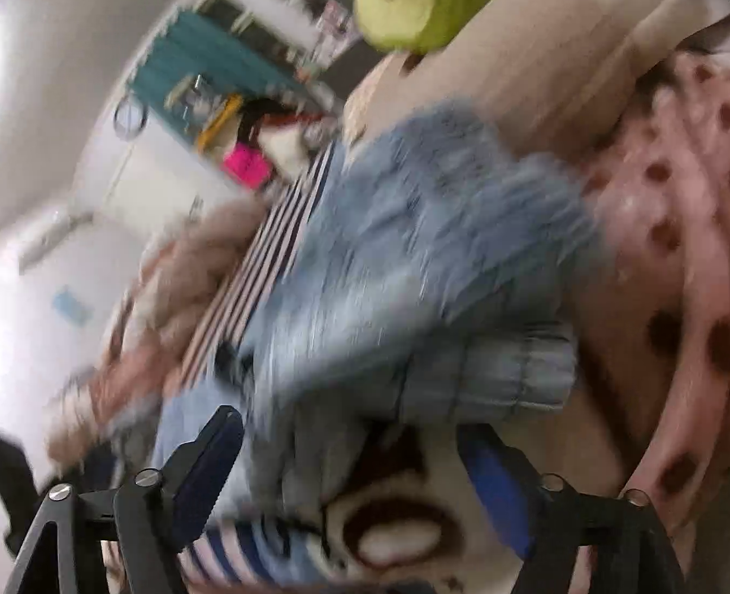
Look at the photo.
Taking the spot at pixel (219, 429) as the reference, the spot at pixel (154, 388) is farther away by 0.65 m.
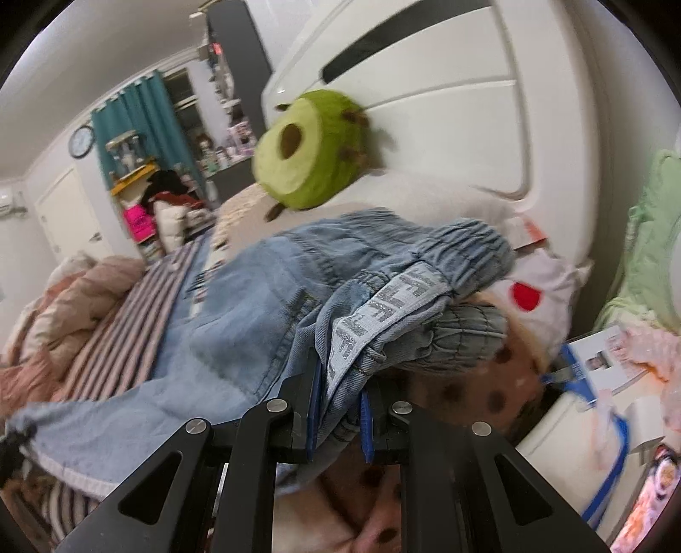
Taking the polka-dot pillow @ (481, 383) as the reference, the white headboard @ (447, 98) is farther away by 0.09 m.
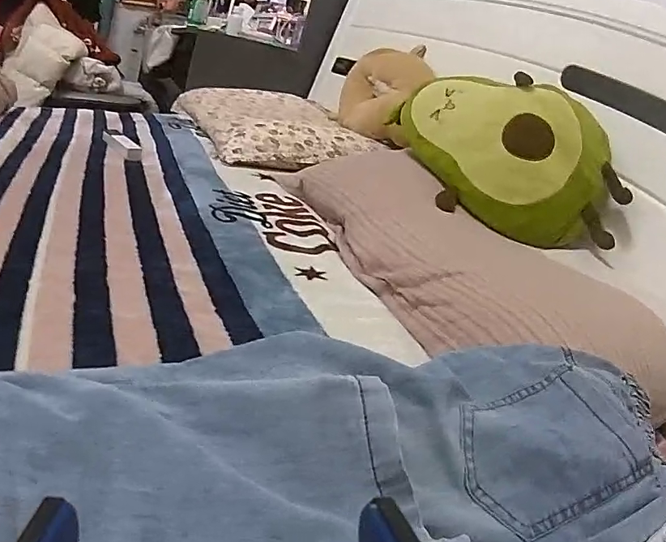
Taking the striped blanket @ (29, 281) as the reference, the avocado plush @ (514, 160) is farther away by 0.33 m.
